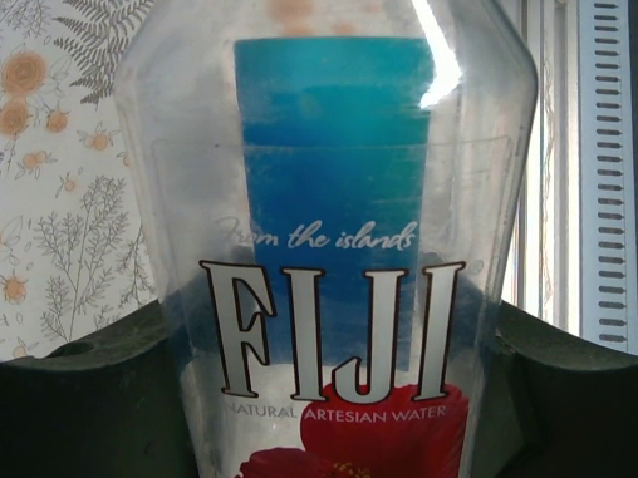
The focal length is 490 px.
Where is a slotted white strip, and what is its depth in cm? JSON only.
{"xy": [605, 95], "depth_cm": 38.7}
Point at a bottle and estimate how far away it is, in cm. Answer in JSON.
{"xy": [327, 89], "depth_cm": 6.0}
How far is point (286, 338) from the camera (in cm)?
6.6
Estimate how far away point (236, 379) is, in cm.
7.2
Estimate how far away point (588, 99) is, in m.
0.387
